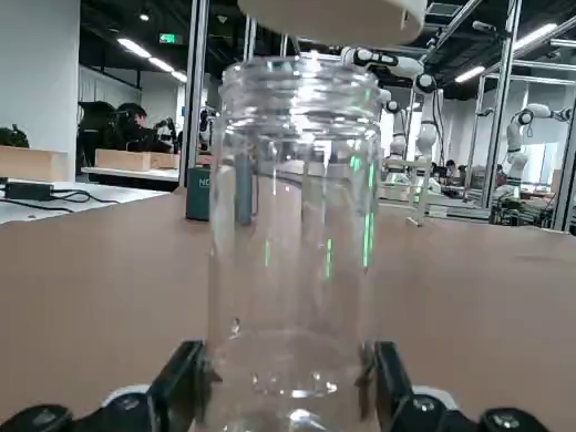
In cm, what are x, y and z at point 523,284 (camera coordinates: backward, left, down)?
(-56.2, -31.9, 9.3)

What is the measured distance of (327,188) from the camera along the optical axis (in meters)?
0.124

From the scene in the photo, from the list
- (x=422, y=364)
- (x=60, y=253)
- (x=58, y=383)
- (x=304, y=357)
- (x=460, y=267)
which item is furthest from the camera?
(x=460, y=267)

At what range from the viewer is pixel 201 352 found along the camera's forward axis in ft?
0.458

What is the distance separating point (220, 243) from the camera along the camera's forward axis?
0.424 ft

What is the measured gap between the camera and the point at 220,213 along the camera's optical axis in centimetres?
12.9

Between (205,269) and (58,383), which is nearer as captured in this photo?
(58,383)

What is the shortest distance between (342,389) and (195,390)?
0.047 metres

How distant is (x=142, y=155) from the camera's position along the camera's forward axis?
236.6cm

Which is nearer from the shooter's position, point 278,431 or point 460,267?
point 278,431

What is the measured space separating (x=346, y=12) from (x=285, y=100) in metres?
0.051

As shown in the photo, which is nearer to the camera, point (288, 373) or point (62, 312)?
point (288, 373)

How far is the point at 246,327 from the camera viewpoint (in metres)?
0.128

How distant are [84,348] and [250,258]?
216mm

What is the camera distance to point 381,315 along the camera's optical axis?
1.307 ft

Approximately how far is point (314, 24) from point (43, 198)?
971 millimetres

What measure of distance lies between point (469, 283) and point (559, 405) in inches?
11.73

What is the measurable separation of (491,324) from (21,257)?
0.497 m

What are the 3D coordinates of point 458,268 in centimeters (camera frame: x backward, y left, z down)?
(-63.1, -25.6, 7.9)

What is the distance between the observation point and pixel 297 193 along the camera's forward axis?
0.123 m

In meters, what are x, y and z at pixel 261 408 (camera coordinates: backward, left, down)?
(-0.128, 0.008, 0.058)

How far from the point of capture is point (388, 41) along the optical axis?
166mm

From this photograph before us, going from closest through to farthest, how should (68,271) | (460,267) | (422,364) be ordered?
(422,364) < (68,271) < (460,267)
